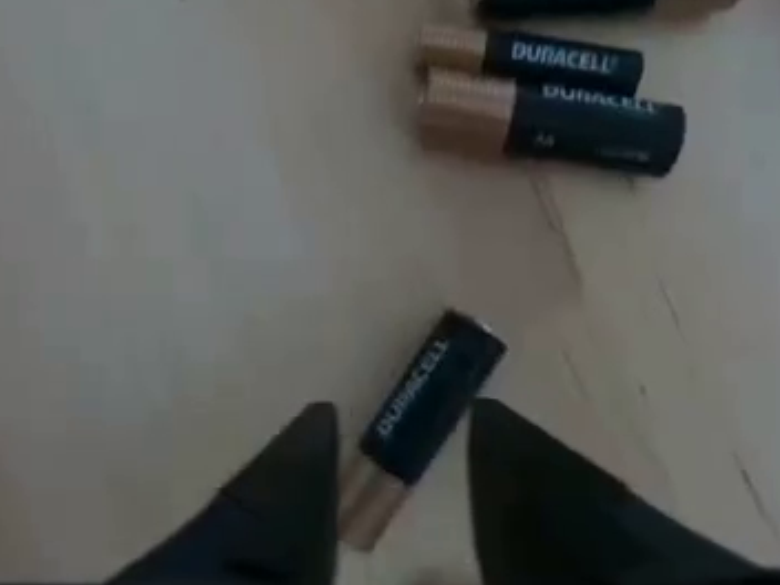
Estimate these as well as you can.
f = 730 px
The off-center distance of the black copper-topped cylindrical battery @ (504, 54) from the gripper centerline is 0.023m right.
In this camera frame, the fingers aim at the black copper-topped cylindrical battery @ (504, 54) once they move up.
The black copper-topped cylindrical battery @ (504, 54) lies ahead of the gripper tips, along the gripper axis, by 0.048m.
